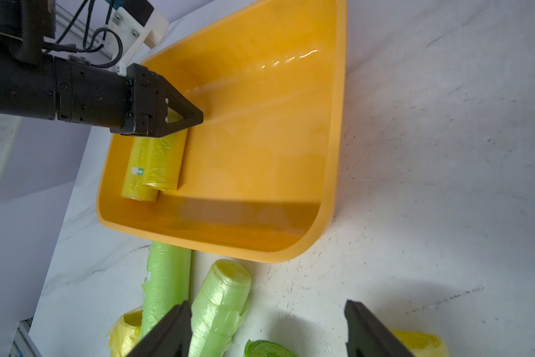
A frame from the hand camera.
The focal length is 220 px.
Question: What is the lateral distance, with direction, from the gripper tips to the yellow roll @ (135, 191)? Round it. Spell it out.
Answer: left twenty centimetres

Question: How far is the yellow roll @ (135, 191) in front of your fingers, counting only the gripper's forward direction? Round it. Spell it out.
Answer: twenty-three centimetres

